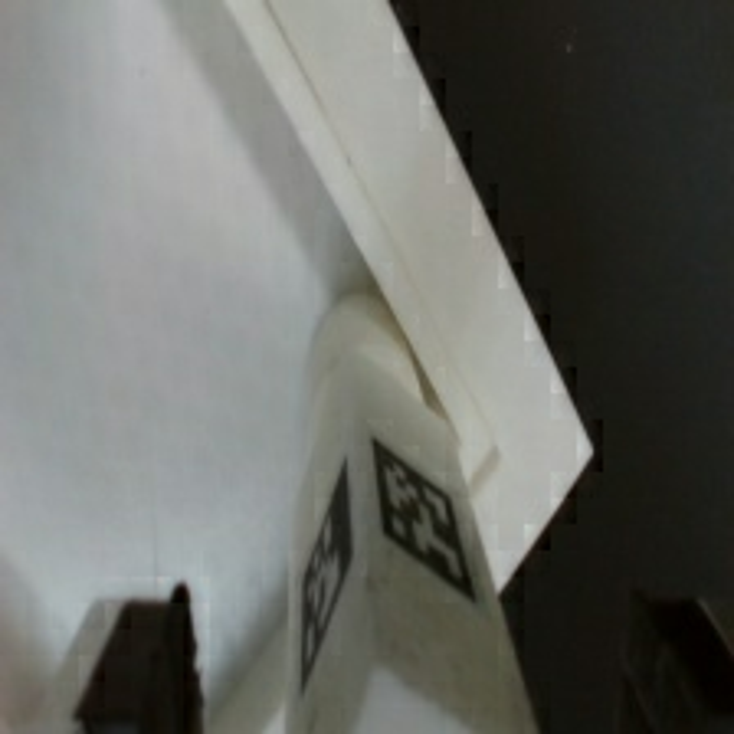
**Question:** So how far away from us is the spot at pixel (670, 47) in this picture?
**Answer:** 16 cm.

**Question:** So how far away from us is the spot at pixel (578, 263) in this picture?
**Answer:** 17 cm.

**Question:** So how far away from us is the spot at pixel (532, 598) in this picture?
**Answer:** 20 cm.

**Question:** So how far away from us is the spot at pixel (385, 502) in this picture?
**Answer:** 10 cm.

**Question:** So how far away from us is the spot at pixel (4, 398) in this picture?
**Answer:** 15 cm.

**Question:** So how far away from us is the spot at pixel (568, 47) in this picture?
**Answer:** 16 cm.

